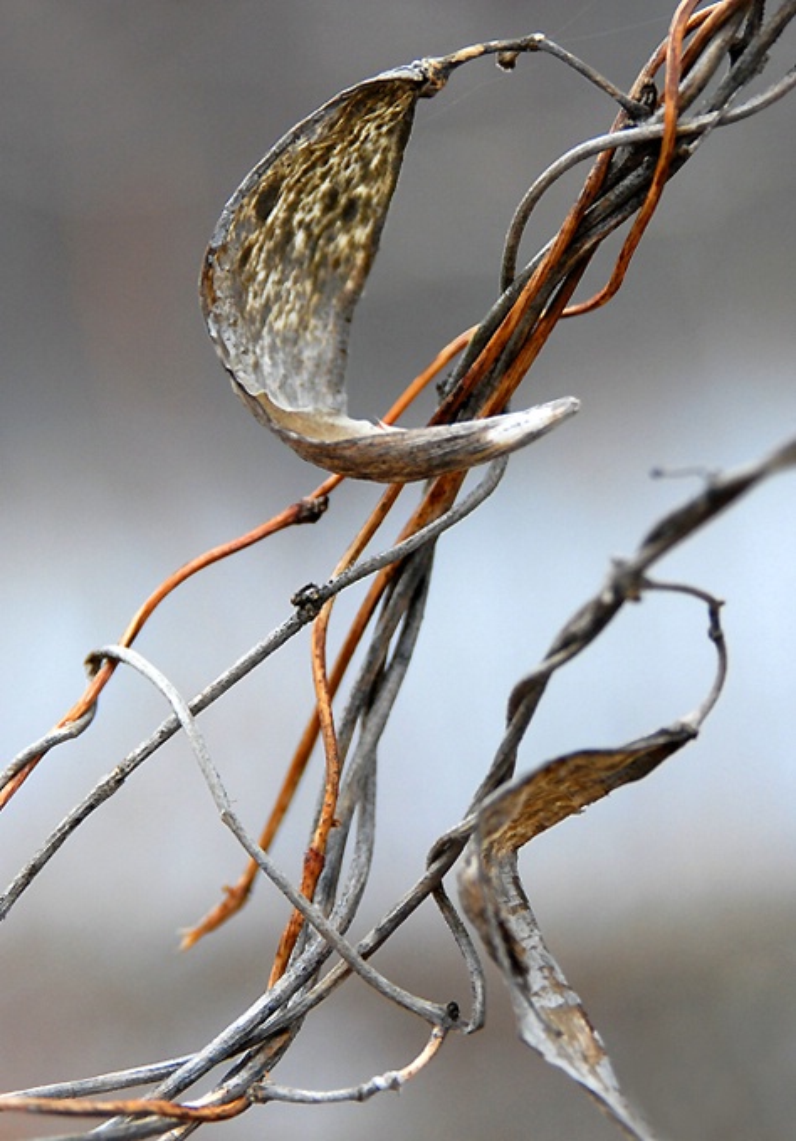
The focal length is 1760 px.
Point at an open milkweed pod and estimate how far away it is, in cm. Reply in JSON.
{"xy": [321, 284], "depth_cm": 19.8}
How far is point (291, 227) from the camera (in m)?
0.191
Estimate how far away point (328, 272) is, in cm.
19.9
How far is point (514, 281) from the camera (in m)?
0.190
